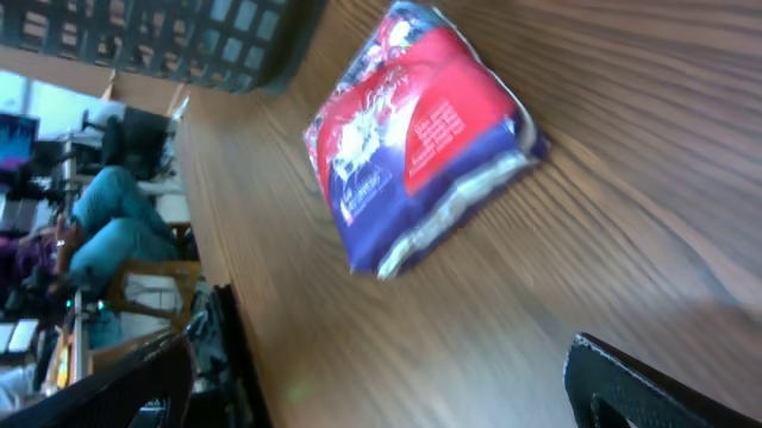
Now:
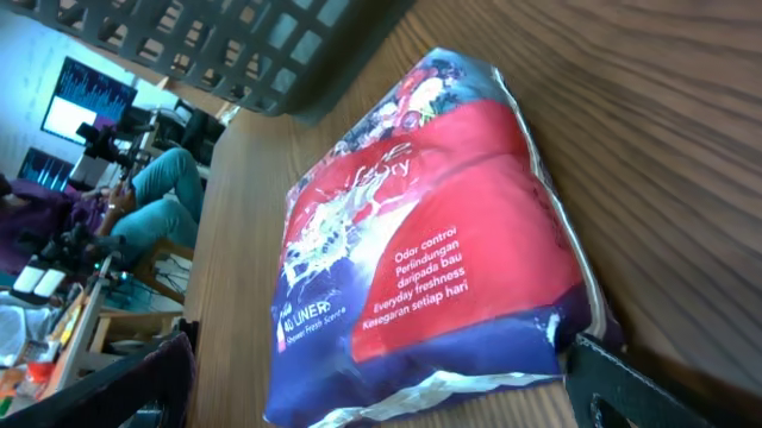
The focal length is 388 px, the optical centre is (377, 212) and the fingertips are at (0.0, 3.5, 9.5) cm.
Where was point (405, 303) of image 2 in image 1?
[432, 150]
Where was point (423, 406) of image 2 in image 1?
[451, 221]
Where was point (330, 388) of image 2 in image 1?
[395, 222]
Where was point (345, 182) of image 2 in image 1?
[359, 105]
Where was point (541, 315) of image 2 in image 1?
[505, 122]
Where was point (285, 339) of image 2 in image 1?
[351, 215]
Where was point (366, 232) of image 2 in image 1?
[390, 125]
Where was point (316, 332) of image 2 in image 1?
[375, 197]
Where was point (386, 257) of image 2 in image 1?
[410, 133]
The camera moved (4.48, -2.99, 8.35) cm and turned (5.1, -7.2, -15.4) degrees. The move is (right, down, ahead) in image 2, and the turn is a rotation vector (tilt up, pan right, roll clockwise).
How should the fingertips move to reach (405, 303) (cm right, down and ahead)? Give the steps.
In image 1: (432, 150)
Lens distortion: small
With the camera's turn undone = (432, 150) rotated by (-5.1, 7.2, 15.4) degrees = (492, 207)
Parallax in y = 207 − 303 = -96 px
Pixels from centre = 207 − 212 = -5 px
Depth = (focal length × move down − pixels from centre × move ahead) / parallax = (388 × (-2.99) − (-5) × 8.35) / (-96) = (-1160.12 − (-41.75)) / (-96) = -1118.37 / (-96) = 11.6 cm
Right of the camera = (x − centre x) × depth / focal length = (405 − 377) × 11.6 / 388 = 0.8 cm
Down from the camera = (y − centre y) × depth / focal length = (303 − 212) × 11.6 / 388 = 2.7 cm
Offset = (right, down, depth) − fingertips = (0.8, 2.7, 11.6) − (0.0, 3.5, 9.5) = (0.8, -0.8, 2.1) cm
Is that point where the fingertips would close? no
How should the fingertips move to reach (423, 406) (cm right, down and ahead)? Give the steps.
In image 1: (451, 221)
Lens distortion: small
With the camera's turn undone = (451, 221) rotated by (-5.1, 7.2, 15.4) degrees = (493, 283)
Parallax in y = 283 − 406 = -123 px
Pixels from centre = 283 − 212 = 71 px
Depth = (focal length × move down − pixels from centre × move ahead) / parallax = (388 × (-2.99) − 71 × 8.35) / (-123) = (-1160.12 − 592.85) / (-123) = -1752.97 / (-123) = 14.3 cm
Right of the camera = (x − centre x) × depth / focal length = (423 − 377) × 14.3 / 388 = 1.7 cm
Down from the camera = (y − centre y) × depth / focal length = (406 − 212) × 14.3 / 388 = 7.2 cm
Offset = (right, down, depth) − fingertips = (1.7, 7.2, 14.3) − (0.0, 3.5, 9.5) = (1.7, 3.7, 4.8) cm
Is that point where the fingertips would close? no
